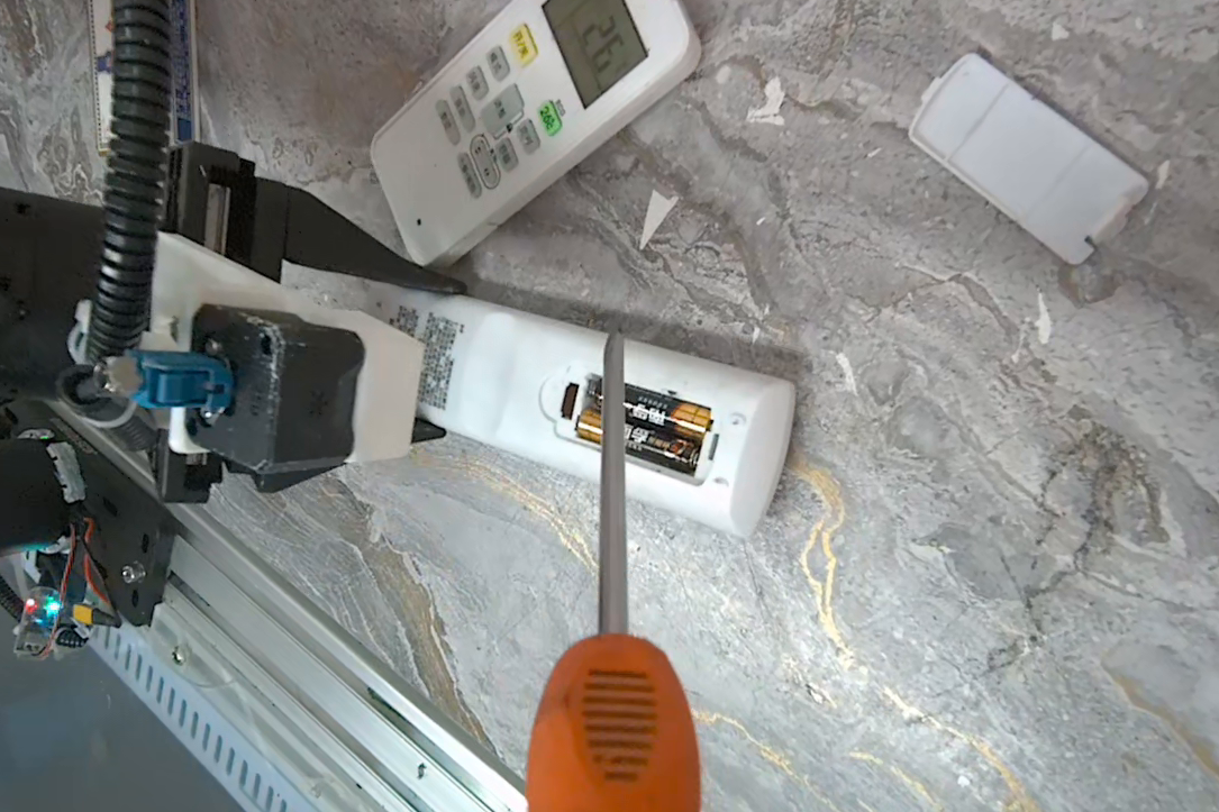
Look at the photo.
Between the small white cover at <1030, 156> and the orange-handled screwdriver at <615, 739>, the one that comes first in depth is the orange-handled screwdriver.
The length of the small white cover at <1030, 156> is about 6 cm.
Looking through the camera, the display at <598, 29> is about 25 cm away.
